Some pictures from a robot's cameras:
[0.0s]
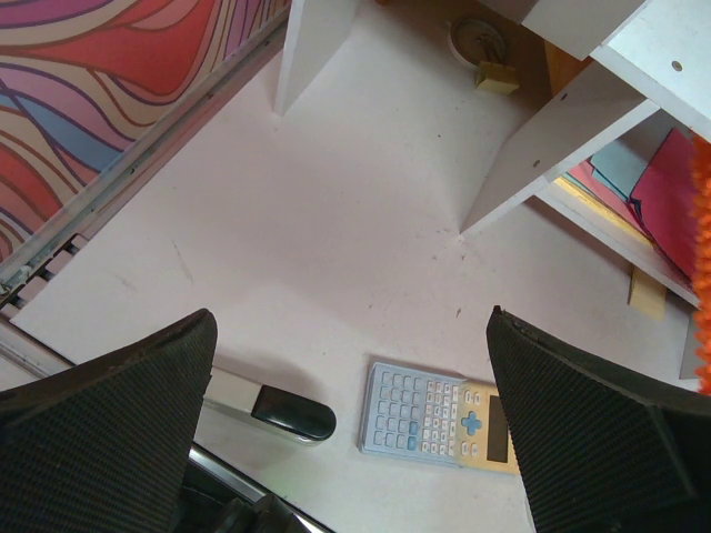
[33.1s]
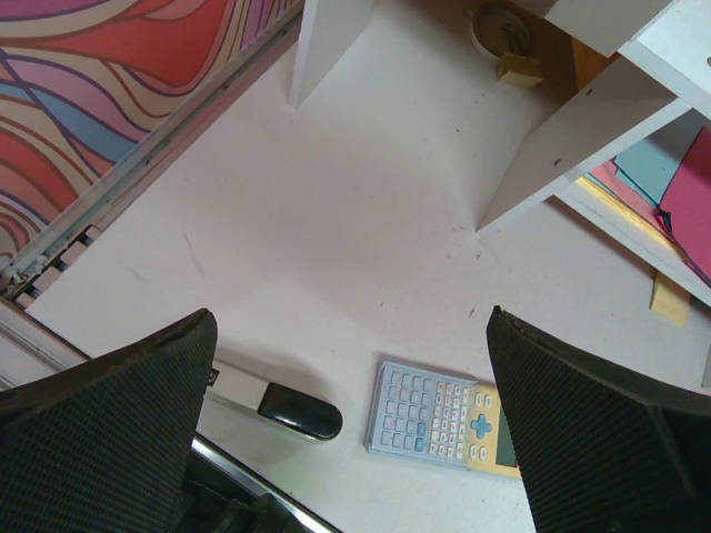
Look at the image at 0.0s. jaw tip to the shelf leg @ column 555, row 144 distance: 312 millimeters
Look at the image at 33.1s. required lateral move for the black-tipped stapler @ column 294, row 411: Left
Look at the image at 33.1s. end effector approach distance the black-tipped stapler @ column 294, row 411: 46 millimeters
